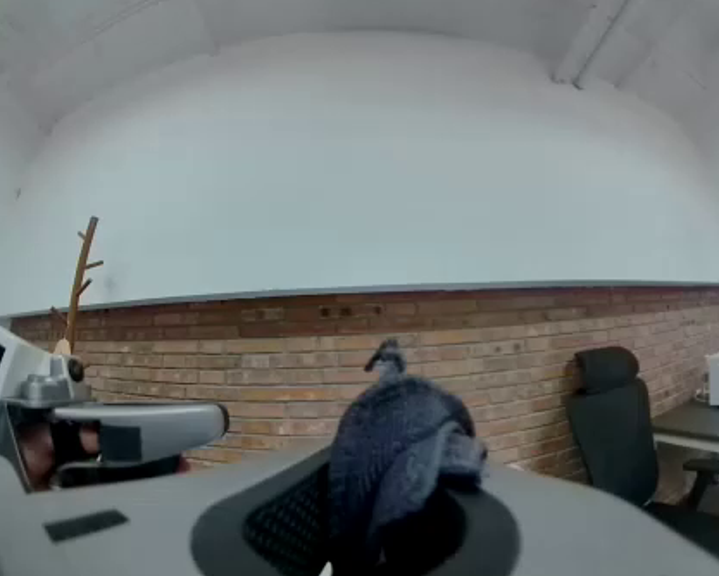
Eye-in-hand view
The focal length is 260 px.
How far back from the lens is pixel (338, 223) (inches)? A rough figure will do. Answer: 35 inches
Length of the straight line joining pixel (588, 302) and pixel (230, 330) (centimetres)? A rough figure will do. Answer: 152 centimetres
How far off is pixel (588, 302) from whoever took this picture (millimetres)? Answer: 934 millimetres
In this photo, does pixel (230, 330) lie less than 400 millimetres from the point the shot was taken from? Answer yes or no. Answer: no
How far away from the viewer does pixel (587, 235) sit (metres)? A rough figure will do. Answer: 0.87 metres
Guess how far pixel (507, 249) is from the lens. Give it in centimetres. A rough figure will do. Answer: 85 centimetres
